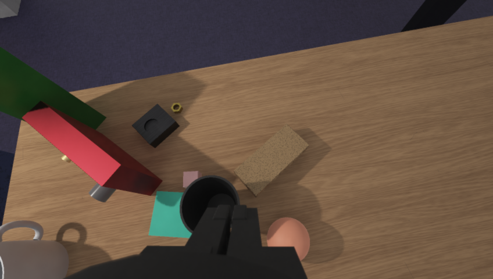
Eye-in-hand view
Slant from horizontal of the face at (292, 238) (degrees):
10°
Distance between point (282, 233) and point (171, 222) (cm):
19.3 centimetres
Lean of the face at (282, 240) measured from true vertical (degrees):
69°
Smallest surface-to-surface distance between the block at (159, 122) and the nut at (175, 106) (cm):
1.1 centimetres
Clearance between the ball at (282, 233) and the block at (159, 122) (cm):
25.5 centimetres
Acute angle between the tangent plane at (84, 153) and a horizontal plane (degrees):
0°
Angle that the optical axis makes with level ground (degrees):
70°
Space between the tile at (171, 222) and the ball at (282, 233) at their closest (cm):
12.8 centimetres
